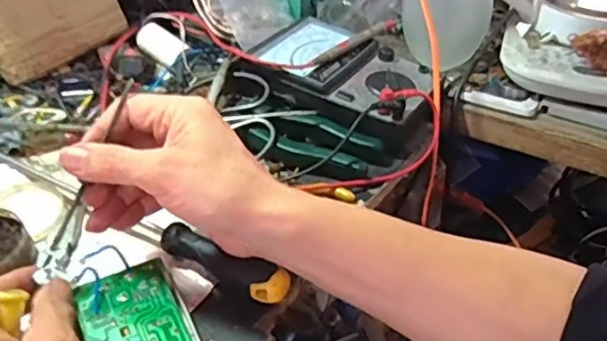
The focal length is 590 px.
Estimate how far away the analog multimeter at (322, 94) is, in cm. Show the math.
Edge pixels: (258, 44), (415, 127)
True size ≈ 17.0 cm
Size in pixels = √((415 - 258)² + (127 - 44)²) = 178 px
Depth = focal length × true size / size in pixels = 590 × 17.0 / 178 = 56.3 cm
